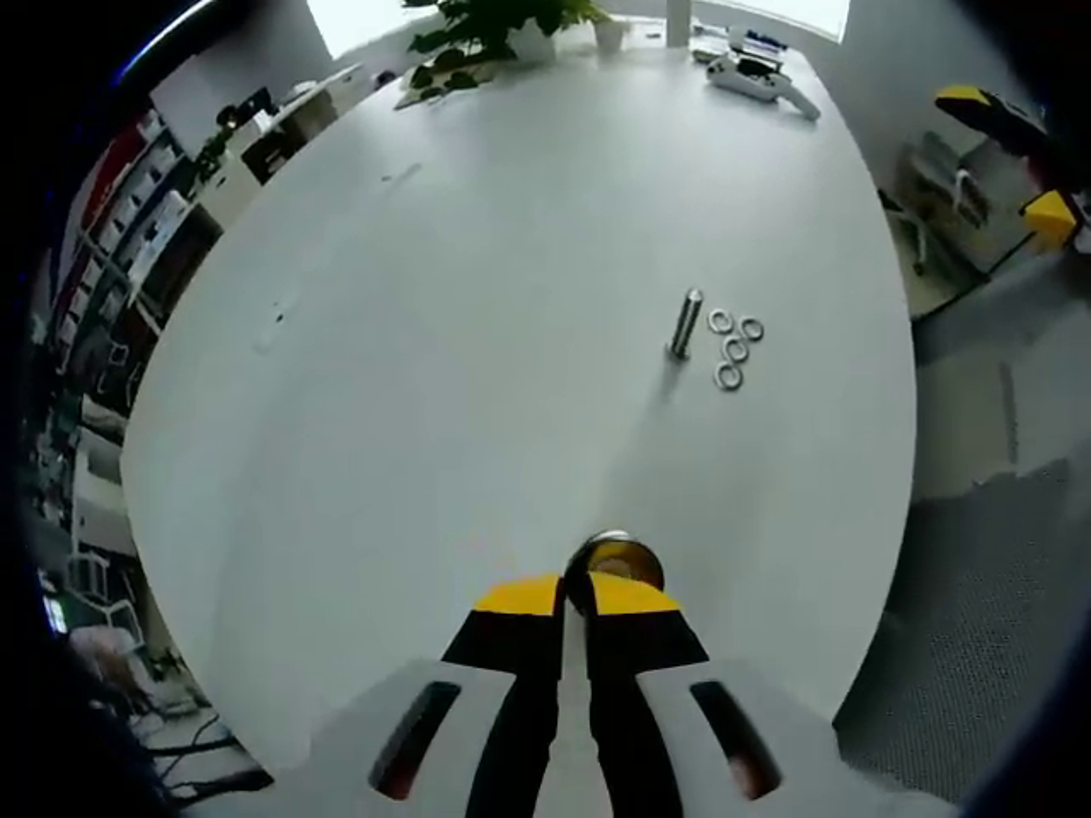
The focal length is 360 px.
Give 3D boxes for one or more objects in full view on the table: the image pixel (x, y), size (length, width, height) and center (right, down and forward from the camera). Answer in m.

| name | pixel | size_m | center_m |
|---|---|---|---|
| silver metal bolt | [677, 348] | [0.012, 0.011, 0.060] | [0.078, -0.044, 0.191] |

